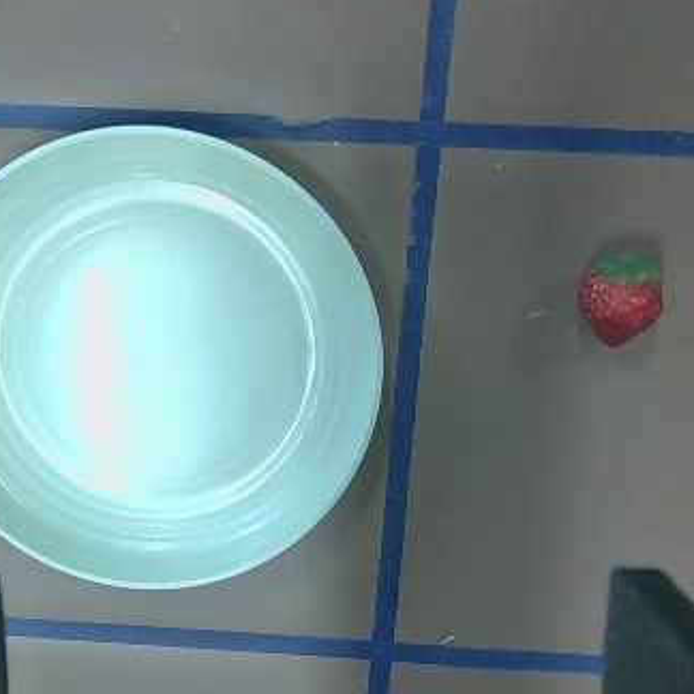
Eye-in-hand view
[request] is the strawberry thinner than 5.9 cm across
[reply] yes
